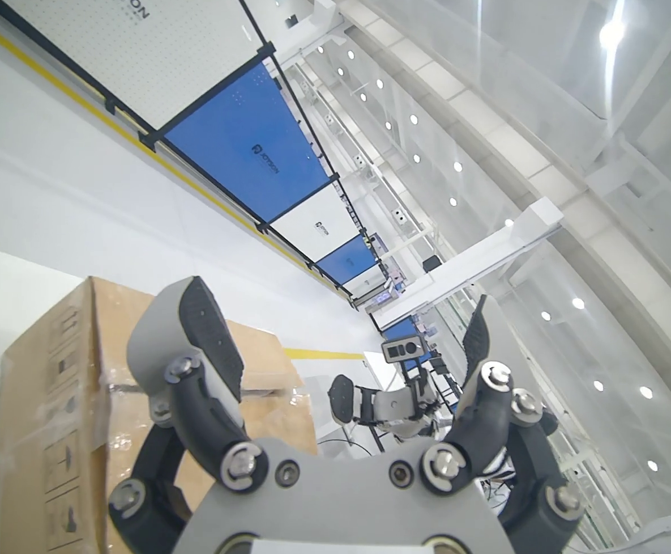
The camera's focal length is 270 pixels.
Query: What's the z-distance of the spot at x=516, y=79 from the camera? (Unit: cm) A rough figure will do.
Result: 704 centimetres
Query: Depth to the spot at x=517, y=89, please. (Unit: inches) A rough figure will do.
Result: 281 inches
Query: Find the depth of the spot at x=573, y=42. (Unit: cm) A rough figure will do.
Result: 539 centimetres
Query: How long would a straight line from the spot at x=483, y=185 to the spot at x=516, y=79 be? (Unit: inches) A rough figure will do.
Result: 115 inches
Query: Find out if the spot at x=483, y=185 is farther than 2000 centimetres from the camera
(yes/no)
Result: No
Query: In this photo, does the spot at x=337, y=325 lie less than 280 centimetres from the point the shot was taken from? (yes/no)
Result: No
